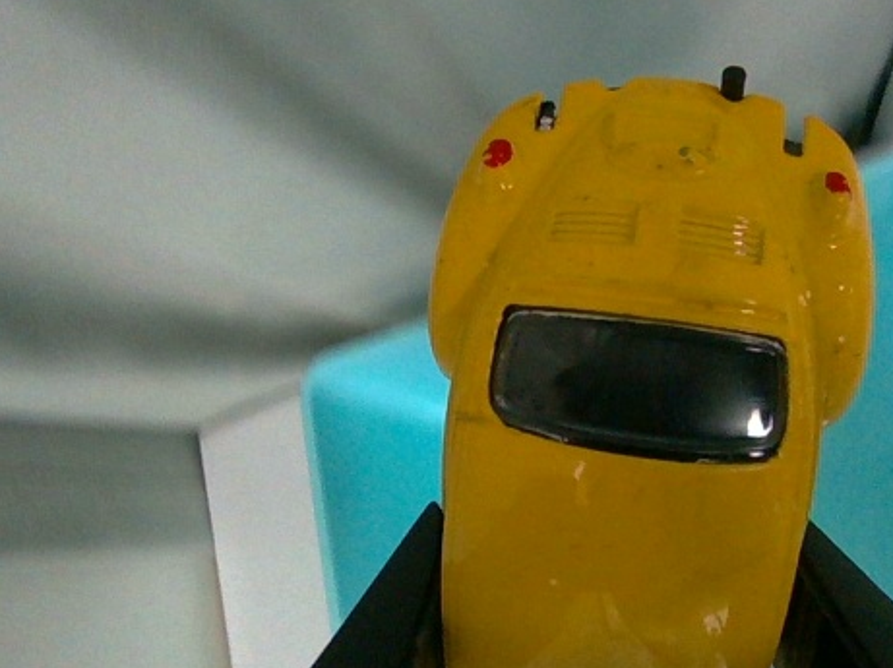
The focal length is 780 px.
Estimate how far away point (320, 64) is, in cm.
17.4
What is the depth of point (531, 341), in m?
0.072
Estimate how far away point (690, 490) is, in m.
0.070
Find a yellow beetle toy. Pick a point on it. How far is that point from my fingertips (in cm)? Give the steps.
Where the fingertips would meet: pixel (592, 509), depth ≈ 10.2 cm
Yellow beetle toy: pixel (632, 512), depth ≈ 7.1 cm
Ahead = object depth − fingertip depth = 7.1 − 10.2 = -3.1 cm
Right of the fingertips ≈ 0.1 cm
Down from the fingertips ≈ -0.6 cm
Distance = √(ahead² + right² + down²) = √((-3.1)² + 0.1² + (-0.6)²) = 3.2 cm
